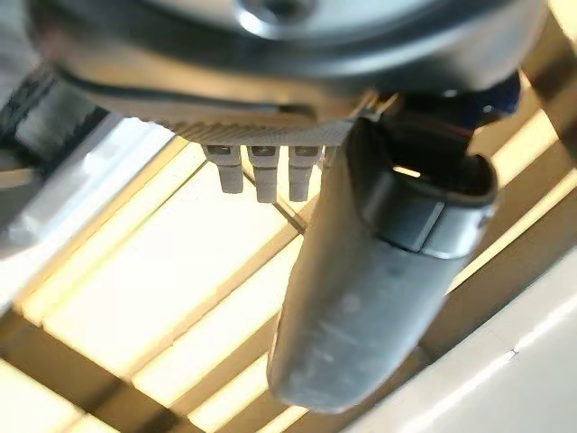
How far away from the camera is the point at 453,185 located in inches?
2.07

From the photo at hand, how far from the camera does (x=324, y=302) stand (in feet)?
0.20

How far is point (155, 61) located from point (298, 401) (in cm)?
8.6

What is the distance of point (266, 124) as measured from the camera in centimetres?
6.3

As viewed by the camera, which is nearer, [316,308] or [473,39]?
[473,39]

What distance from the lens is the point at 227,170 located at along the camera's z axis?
165 mm

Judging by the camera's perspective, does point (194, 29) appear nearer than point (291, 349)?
Yes

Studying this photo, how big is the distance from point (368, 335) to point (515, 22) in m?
0.06

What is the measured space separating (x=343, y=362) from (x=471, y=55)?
0.07 meters

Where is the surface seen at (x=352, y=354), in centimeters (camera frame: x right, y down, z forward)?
(1.2, 2.9, 6.4)

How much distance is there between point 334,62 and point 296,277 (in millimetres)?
49

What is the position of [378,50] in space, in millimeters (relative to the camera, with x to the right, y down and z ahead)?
(12, -28, 43)

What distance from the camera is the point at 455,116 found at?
50 mm

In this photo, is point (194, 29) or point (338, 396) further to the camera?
point (338, 396)

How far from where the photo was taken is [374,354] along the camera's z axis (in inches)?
2.49

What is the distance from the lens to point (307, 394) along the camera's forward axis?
0.243ft

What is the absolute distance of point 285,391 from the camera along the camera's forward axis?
3.13 inches

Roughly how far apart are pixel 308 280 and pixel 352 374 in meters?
0.03

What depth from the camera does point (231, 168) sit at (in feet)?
0.54

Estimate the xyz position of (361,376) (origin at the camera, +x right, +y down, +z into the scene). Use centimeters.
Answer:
(1.5, 3.7, 6.7)
